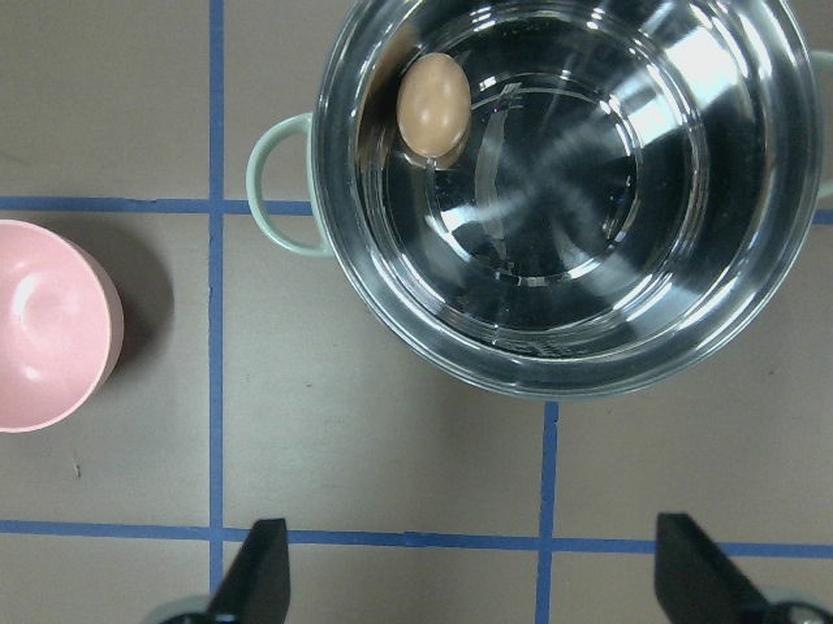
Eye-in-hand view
1. Which way, up or down in its own camera frame, should the end effector shift to point directly at the small tan-brown oval egg?
Direction: up.
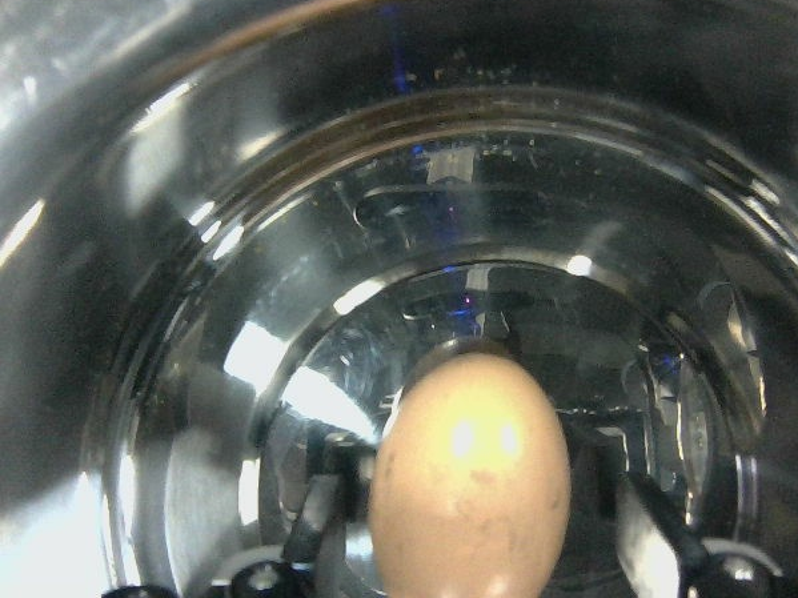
2. Which way, up or down in its own camera frame, should the end effector shift to point directly at the egg?
Direction: up.
